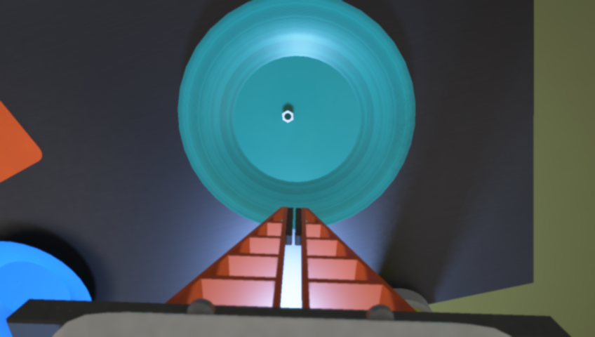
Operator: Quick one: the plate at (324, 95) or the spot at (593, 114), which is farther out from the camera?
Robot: the spot at (593, 114)
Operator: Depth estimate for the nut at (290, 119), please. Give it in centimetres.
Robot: 26.1 cm
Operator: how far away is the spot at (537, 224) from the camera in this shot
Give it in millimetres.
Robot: 1215 mm
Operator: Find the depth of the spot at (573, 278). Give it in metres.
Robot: 1.308 m
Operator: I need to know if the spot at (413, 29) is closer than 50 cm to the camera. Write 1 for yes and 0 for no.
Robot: 1
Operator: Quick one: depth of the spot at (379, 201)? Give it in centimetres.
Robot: 29.9 cm
